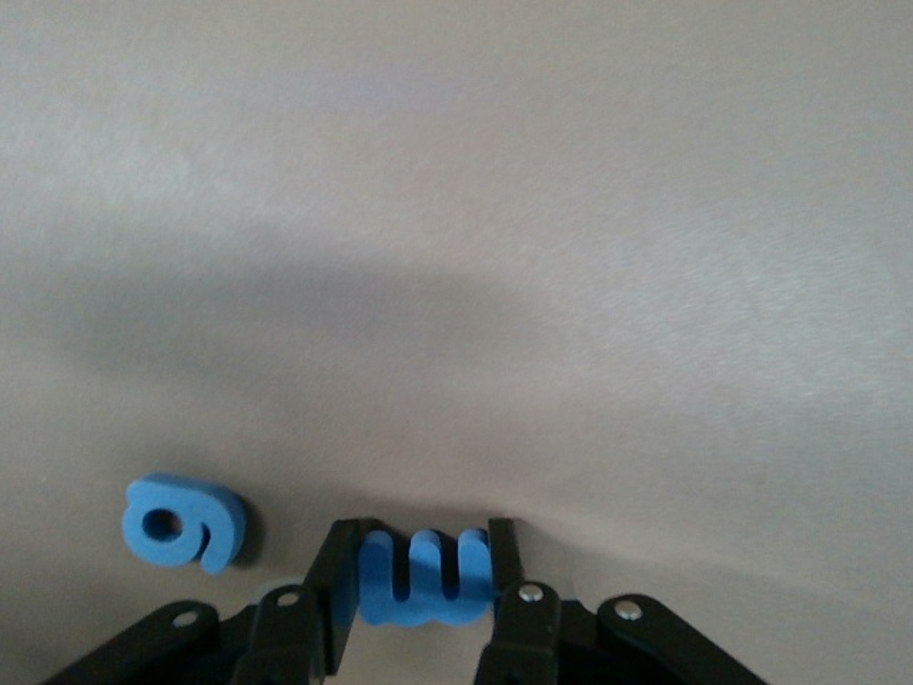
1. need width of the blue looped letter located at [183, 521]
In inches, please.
0.9 in
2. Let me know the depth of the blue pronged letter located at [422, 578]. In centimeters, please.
14.5 cm
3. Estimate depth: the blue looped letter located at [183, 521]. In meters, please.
0.153 m
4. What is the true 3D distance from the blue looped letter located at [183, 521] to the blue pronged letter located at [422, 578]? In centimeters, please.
6.9 cm
